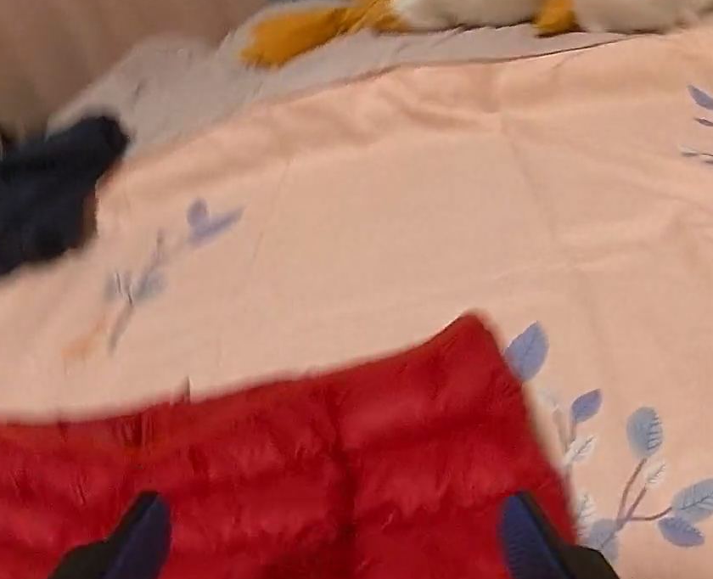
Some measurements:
Input: How far is the surface at (25, 173) from me, looking through this camera? Answer in a sentence.
Output: The camera is separated from the surface at (25, 173) by 0.650 metres.
Input: the depth at the surface at (408, 249)? Answer in a sentence.
Output: In this image, the depth of the surface at (408, 249) is roughly 0.400 metres.
Input: Depth check: which is nearer the camera, the surface at (288, 80) or the surface at (295, 340)? Answer in a sentence.
Output: The surface at (288, 80) and the surface at (295, 340) differ in depth, and the closer of them is the surface at (295, 340).
Input: Which sits further from the lens, the surface at (362, 392) or the surface at (663, 23)? Answer in a sentence.
Output: Of the surface at (663, 23) and the surface at (362, 392), the one farther from the camera is the surface at (663, 23).
Input: What depth does the camera see the surface at (334, 413) at? Answer in a sentence.
Output: From where the picture was taken, the surface at (334, 413) is about 0.220 metres away.
Input: Estimate the true distance between the surface at (408, 249) and the surface at (362, 392). Answer in a sentence.
Output: distance from the surface at (408, 249) to the surface at (362, 392) is roughly 0.193 metres
